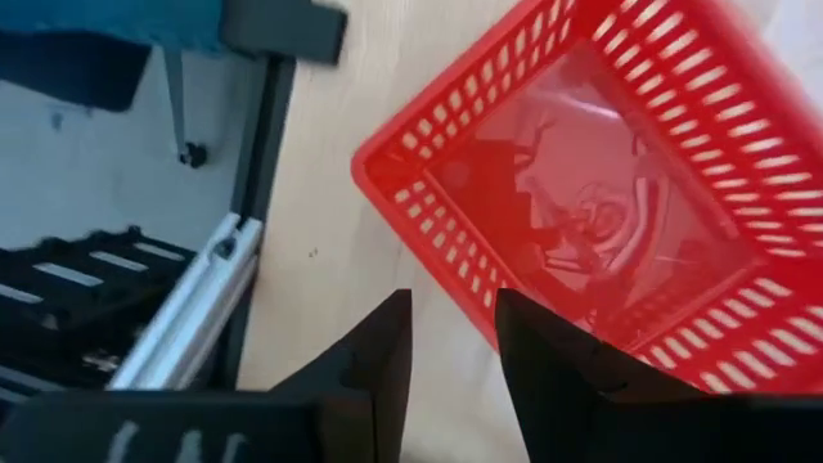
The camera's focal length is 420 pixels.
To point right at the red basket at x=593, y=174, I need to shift 69 millimeters right and 16 millimeters up.
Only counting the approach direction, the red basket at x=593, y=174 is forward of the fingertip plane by 88 millimeters.
